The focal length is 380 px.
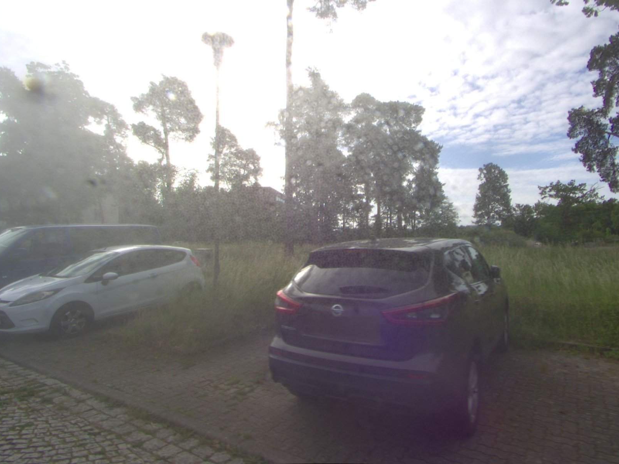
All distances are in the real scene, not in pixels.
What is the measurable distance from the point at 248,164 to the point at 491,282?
63.9 m

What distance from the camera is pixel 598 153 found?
126 feet

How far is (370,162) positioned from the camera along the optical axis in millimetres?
48302

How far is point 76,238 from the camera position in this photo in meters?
9.05

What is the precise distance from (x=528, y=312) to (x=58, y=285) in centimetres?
784

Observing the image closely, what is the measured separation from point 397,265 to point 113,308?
6054 mm

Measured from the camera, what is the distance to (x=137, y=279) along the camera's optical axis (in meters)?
7.56

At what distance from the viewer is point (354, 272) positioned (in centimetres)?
374

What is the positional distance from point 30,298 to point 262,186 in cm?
5968

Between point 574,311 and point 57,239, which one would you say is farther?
point 57,239

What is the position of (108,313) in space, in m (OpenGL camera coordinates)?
(-3.69, -1.44, -7.10)

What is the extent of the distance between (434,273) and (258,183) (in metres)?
65.4

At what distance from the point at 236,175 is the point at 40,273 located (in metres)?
63.1

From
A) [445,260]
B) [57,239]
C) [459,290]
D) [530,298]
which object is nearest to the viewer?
[459,290]

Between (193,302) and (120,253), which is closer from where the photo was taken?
(193,302)

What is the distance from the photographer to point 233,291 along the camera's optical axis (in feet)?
23.4

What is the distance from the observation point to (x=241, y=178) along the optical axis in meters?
65.5

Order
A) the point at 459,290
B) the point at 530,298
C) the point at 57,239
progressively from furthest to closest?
the point at 57,239 > the point at 530,298 > the point at 459,290

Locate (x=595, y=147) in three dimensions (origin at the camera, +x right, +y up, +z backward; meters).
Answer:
(29.72, 8.46, -38.51)

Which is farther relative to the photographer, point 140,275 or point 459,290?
point 140,275

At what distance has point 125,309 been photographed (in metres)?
7.39

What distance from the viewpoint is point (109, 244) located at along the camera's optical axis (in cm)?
797

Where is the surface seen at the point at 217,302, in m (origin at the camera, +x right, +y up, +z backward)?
(-1.59, -1.17, -6.63)
